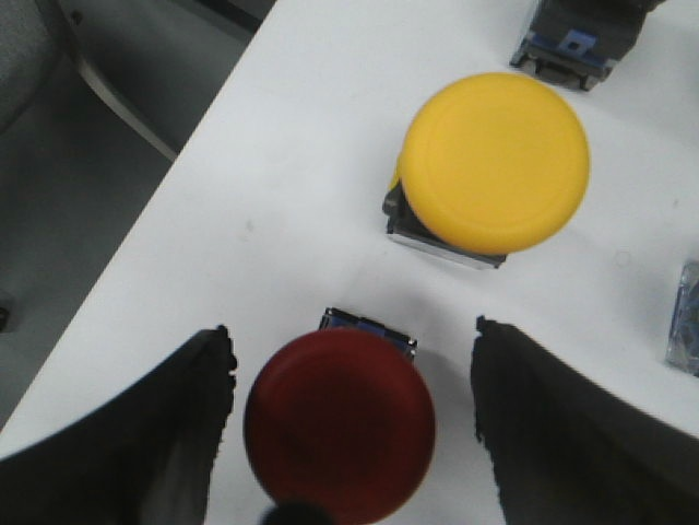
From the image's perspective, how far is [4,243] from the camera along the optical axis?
96.2 cm

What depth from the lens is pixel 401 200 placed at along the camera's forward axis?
145 mm

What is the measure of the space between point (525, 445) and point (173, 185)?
0.471 feet

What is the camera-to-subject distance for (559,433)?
0.272 feet

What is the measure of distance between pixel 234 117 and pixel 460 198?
0.362ft

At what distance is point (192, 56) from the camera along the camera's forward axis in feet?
3.223

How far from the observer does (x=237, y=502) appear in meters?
0.177

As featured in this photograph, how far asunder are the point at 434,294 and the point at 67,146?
986mm

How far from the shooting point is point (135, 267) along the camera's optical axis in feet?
0.612

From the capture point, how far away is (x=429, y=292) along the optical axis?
0.182 m

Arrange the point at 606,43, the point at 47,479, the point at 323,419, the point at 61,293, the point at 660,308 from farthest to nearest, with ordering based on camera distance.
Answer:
the point at 61,293
the point at 660,308
the point at 606,43
the point at 323,419
the point at 47,479

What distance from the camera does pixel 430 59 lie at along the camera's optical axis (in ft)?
0.625

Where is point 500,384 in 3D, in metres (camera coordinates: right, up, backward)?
(0.030, -0.029, -0.108)

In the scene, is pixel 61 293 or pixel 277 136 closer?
pixel 277 136

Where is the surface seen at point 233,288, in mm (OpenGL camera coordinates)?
(-40, -17, -184)

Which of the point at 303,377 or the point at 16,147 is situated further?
the point at 16,147

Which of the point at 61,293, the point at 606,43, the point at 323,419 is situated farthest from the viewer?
the point at 61,293

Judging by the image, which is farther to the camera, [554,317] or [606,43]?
[554,317]

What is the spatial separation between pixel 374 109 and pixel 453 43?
37 millimetres

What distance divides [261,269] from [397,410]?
0.093 m

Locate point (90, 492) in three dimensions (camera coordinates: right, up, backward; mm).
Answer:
(-31, -30, -65)

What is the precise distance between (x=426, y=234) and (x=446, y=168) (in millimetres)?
43

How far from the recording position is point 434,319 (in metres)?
0.181
